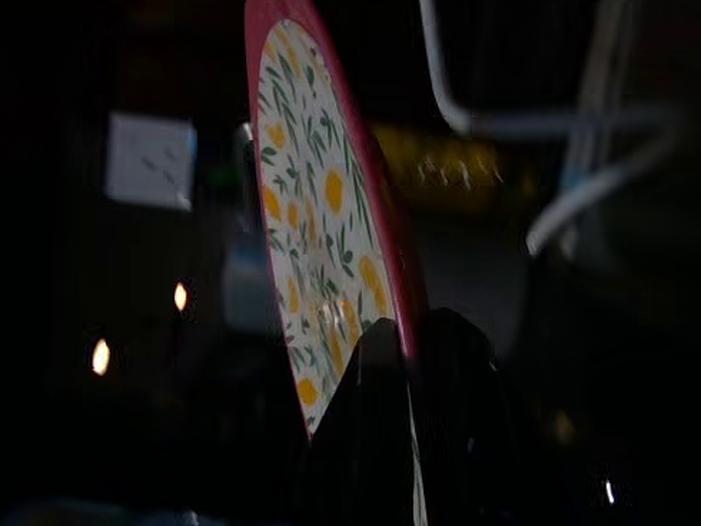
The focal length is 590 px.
[request] what is distance of the plate at <316, 212> to the camera
Use metres.
[reply] 0.188
[request] When you look at this photo, can you tell me which of the two, the spot at pixel <286, 219> or the spot at pixel <405, 382>, is positioned farther away from the camera that took it?
[reply] spot at pixel <286, 219>
[request] So how far away from us is the spot at pixel <601, 63> in this picture, in metres?
[reply] 0.454
